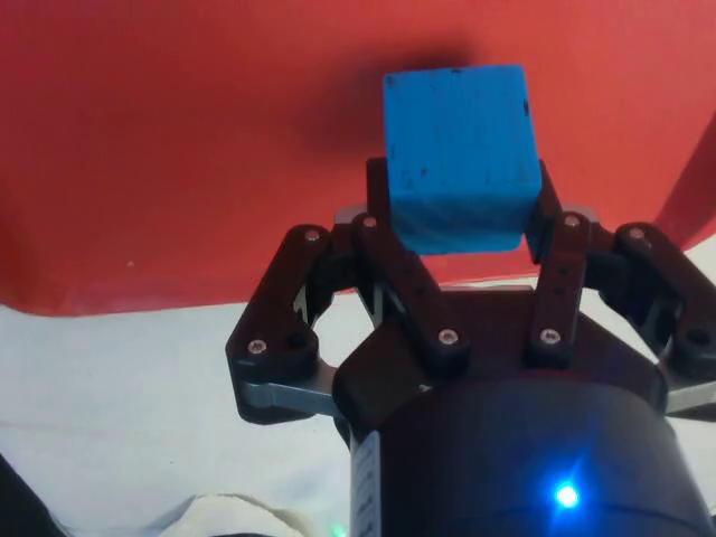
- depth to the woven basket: No woven basket visible.
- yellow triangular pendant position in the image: Yellow triangular pendant not visible.
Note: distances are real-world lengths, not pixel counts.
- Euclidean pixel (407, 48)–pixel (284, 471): 18 inches.
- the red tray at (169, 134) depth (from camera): 11 inches.
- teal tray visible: No.
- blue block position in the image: (459, 151)
